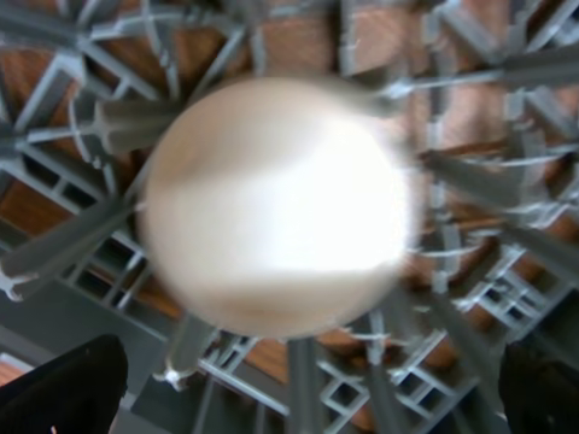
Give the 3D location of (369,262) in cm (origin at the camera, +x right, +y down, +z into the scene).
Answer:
(1.8, 1.0, 8.5)

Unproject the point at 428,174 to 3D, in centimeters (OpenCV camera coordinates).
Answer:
(6.8, -2.1, 18.7)

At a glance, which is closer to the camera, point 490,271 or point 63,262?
point 63,262

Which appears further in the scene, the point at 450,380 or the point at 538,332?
the point at 450,380

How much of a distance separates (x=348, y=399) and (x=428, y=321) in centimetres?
6.5

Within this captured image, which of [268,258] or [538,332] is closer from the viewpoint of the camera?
[268,258]

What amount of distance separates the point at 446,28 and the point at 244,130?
13.1 cm

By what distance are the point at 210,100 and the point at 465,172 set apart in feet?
0.346

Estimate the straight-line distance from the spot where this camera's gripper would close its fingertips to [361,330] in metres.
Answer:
0.106

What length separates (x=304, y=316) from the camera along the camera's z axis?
0.089 meters

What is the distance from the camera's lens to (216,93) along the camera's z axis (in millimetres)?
81

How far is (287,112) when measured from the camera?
3.14 inches

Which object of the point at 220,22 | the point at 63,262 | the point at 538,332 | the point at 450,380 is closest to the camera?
the point at 63,262

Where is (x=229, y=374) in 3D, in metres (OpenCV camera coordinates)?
(-0.032, 0.084, 0.212)

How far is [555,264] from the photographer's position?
0.141 m

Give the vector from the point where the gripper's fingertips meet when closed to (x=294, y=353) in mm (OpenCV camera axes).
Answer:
(-3, 30, 87)

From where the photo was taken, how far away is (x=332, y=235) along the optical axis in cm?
8.4

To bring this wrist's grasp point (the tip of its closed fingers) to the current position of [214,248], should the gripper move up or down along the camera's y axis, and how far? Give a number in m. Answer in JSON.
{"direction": "up", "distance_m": 0.027}

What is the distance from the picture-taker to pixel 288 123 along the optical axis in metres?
0.080

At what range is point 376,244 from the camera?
8.4 centimetres

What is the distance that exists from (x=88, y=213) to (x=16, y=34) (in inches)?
2.65

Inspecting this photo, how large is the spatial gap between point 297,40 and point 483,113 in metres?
0.095

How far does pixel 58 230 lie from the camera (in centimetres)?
14.3

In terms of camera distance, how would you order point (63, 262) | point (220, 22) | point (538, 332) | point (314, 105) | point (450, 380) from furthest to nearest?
point (450, 380), point (538, 332), point (220, 22), point (63, 262), point (314, 105)

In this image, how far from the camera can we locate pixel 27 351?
0.157 metres

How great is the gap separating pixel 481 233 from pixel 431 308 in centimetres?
4.7

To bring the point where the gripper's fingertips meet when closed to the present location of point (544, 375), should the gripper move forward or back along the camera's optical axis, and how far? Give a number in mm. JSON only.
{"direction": "back", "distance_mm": 20}
